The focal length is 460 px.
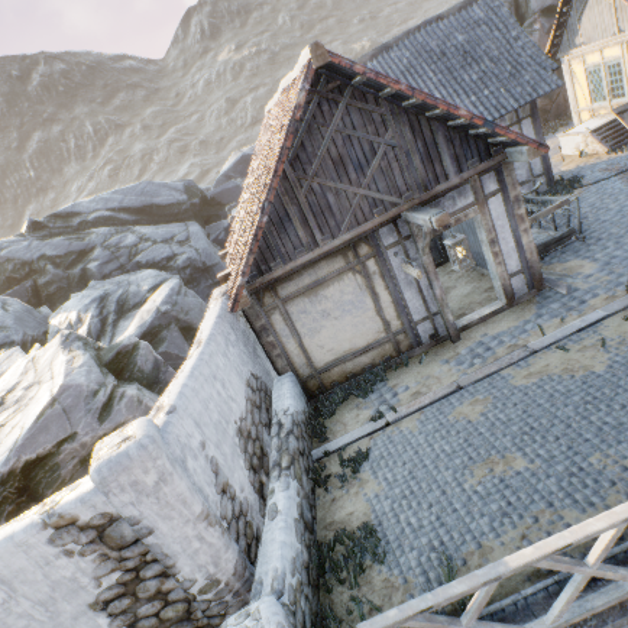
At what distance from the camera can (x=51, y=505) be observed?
177 inches

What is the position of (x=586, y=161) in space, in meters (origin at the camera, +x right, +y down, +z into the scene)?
(9.10, -5.07, 16.53)

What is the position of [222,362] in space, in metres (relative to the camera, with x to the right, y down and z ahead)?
(-1.53, 0.81, 7.49)

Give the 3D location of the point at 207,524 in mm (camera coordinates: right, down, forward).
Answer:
(-1173, 2305, 4857)

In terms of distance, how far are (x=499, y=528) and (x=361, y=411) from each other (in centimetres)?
375

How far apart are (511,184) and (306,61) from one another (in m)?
4.60

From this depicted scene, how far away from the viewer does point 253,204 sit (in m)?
9.46

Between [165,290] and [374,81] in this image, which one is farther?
[165,290]

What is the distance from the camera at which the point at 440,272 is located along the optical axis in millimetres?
13506

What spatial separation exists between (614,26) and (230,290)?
15.9m

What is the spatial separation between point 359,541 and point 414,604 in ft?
6.98

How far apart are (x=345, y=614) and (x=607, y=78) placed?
19205 millimetres

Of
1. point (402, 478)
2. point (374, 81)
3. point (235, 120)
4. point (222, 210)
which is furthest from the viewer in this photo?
point (235, 120)

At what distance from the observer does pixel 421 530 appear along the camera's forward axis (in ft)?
20.0

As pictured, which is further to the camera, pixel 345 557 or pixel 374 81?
pixel 374 81

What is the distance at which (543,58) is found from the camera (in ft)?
45.6

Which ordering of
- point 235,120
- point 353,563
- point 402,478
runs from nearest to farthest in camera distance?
point 353,563, point 402,478, point 235,120

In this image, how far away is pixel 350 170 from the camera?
851cm

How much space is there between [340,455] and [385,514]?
58.2 inches

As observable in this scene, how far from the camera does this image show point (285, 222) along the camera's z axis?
8551 mm

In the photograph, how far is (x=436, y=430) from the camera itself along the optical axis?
7718mm

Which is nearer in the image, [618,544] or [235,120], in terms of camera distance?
[618,544]

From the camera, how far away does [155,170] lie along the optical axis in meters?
69.1
